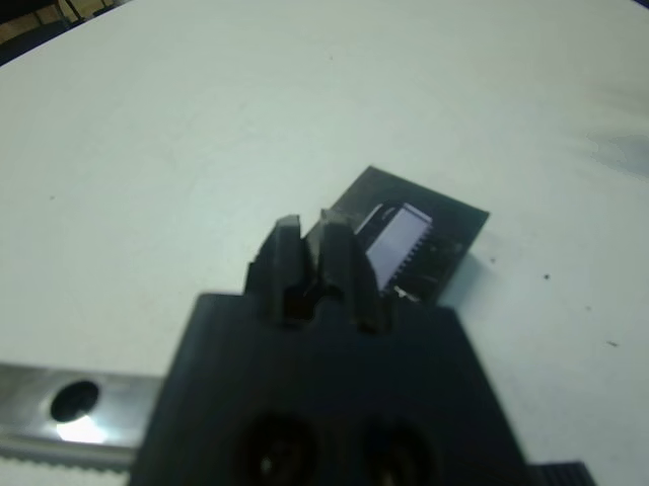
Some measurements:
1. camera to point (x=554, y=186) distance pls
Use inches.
5.4 in
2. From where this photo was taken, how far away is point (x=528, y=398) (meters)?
0.095 m
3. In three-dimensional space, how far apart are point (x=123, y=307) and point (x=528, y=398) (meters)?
0.160 m
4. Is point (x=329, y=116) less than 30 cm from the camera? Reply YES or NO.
YES
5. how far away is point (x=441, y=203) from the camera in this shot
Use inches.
4.5 in
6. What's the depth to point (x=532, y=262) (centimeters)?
11.9 cm
